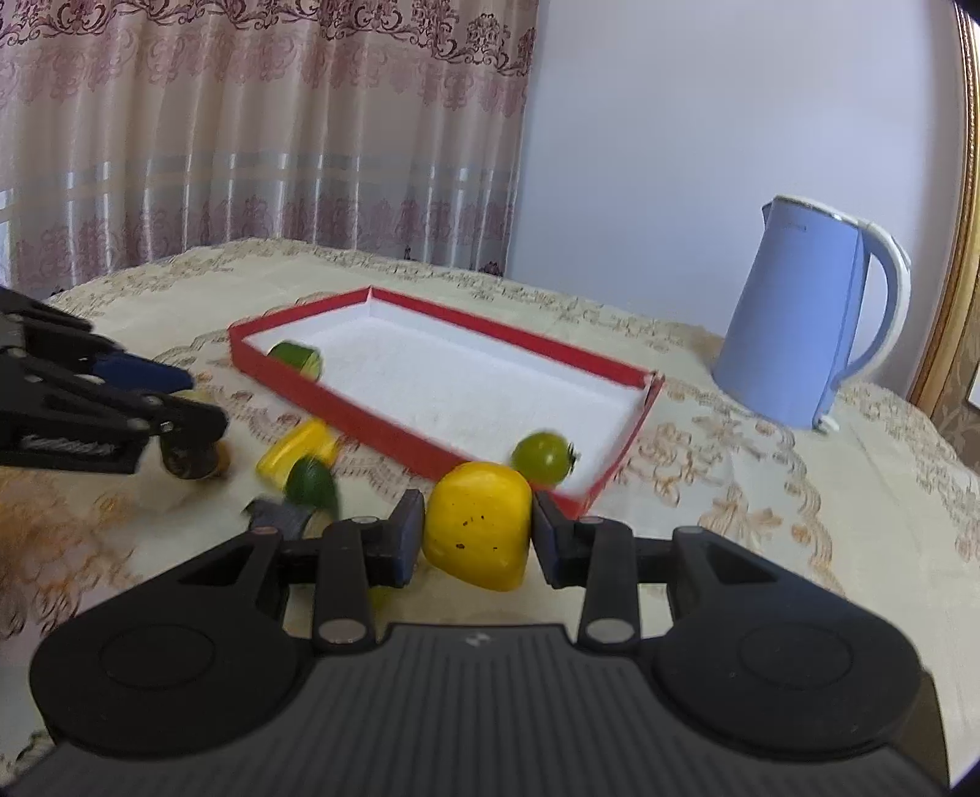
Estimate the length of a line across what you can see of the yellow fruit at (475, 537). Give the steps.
True size ~ 3.9 cm
Endpoints: (471, 584), (484, 462)
Apparent size = sqrt((484 - 471)**2 + (584 - 462)**2) = 123 px
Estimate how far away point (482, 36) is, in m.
1.05
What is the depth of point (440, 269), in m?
0.73
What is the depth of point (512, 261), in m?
1.46
